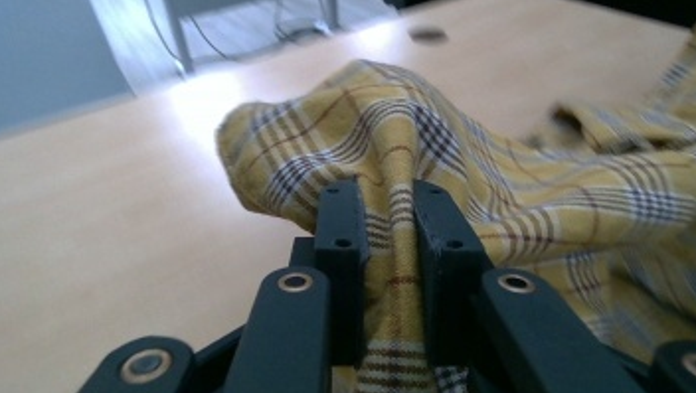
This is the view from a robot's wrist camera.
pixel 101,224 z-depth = 32 cm.
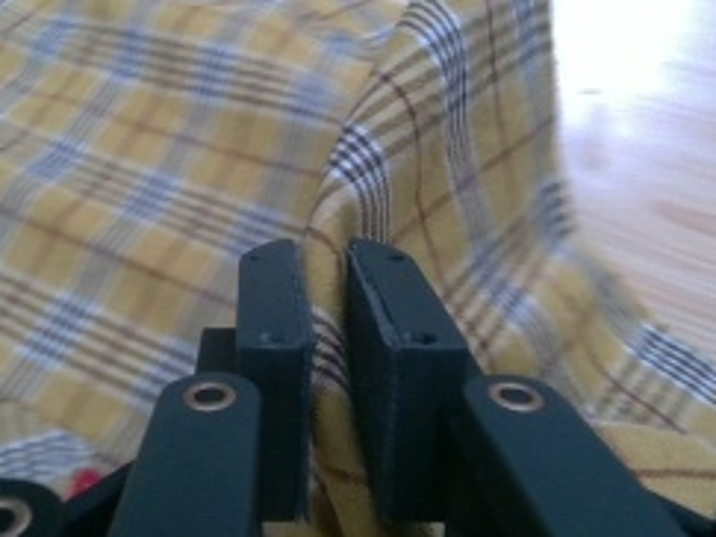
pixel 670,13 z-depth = 25 cm.
